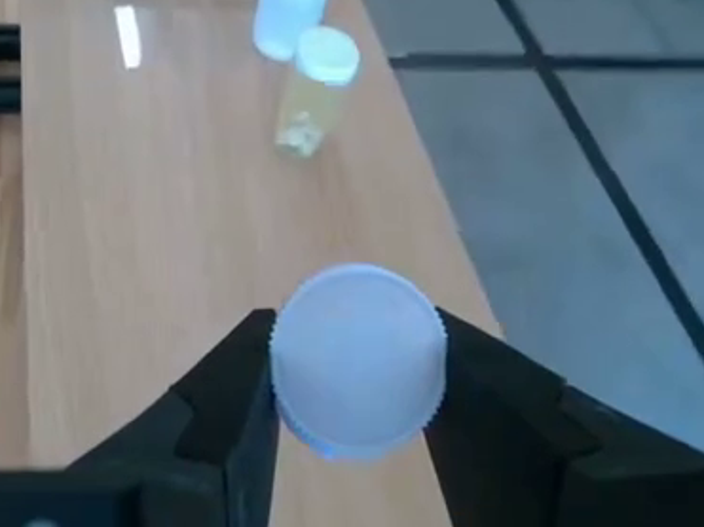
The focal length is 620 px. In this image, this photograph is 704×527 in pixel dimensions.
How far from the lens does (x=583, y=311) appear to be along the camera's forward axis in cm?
159.8

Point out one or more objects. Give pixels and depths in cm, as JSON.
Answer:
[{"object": "white cap", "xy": [355, 363], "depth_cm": 9.2}, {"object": "shelf", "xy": [124, 182], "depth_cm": 26.3}]

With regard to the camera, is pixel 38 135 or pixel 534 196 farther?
pixel 534 196

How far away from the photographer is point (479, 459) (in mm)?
82

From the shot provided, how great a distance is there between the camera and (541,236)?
1682 mm

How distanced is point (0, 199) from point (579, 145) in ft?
5.95

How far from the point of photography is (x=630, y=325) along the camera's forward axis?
1623mm

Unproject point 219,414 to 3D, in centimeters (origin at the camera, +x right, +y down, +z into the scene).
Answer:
(-1.5, 1.7, 6.7)

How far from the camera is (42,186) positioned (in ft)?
0.82

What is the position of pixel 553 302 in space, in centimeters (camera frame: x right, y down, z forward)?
(49.5, 9.4, 158.2)

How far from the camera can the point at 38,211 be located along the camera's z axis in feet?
0.80

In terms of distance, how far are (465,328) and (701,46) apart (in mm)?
2791

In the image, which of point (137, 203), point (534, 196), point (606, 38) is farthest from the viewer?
point (606, 38)

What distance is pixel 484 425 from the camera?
7.9 cm

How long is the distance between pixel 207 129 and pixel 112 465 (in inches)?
10.01

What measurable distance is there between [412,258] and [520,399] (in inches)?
8.50

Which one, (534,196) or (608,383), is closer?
(608,383)

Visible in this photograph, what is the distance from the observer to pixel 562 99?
2.00m
